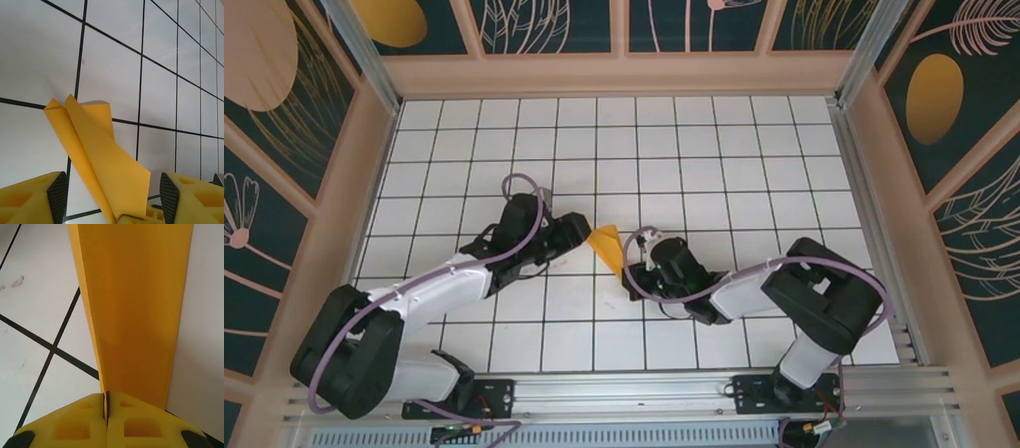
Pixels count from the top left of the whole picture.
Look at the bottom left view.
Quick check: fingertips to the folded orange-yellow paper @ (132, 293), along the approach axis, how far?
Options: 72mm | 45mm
45mm
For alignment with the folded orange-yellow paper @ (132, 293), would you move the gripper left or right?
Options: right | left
right
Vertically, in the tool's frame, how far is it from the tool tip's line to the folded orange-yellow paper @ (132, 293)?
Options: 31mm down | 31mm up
31mm up
